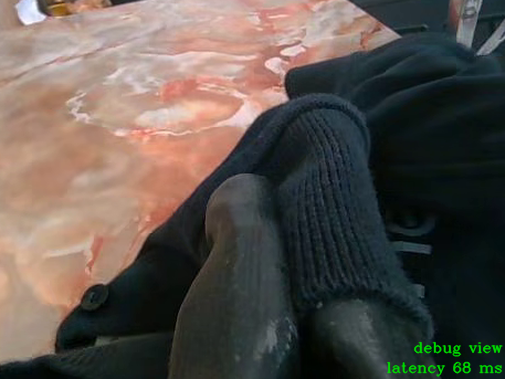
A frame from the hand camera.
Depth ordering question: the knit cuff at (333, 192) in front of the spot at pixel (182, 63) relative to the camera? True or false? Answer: True.
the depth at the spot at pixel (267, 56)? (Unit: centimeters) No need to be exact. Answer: 43
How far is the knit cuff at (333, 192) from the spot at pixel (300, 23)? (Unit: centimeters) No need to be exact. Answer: 46
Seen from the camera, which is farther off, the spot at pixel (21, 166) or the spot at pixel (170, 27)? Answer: spot at pixel (170, 27)
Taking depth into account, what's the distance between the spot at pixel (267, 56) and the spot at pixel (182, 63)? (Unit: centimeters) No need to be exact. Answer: 9
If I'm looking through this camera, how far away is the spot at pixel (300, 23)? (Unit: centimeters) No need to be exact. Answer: 49
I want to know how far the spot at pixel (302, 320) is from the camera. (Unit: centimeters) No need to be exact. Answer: 6
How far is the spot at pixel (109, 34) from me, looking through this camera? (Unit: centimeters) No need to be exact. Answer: 55
